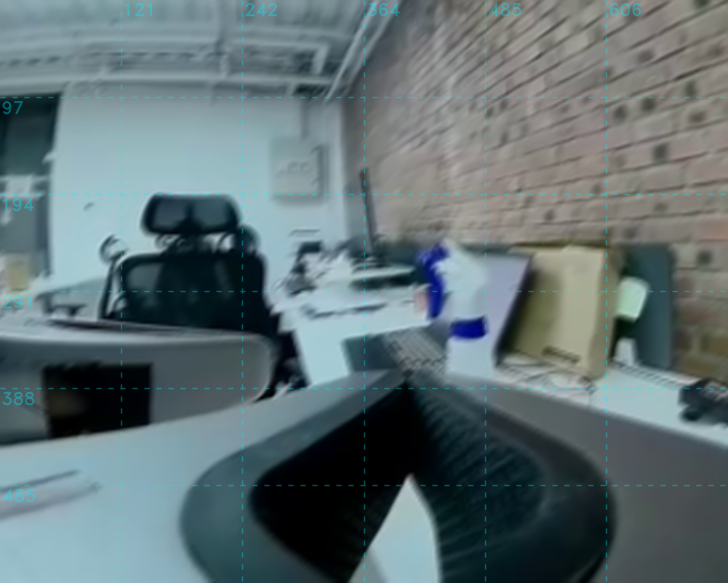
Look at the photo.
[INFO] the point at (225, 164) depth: 3.17 meters.
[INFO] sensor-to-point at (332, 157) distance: 3.38 meters.
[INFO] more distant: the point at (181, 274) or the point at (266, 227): The point at (266, 227).
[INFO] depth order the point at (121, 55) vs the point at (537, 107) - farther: The point at (121, 55).
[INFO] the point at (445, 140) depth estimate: 1.41 meters.
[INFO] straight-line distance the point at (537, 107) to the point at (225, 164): 3.03 meters.
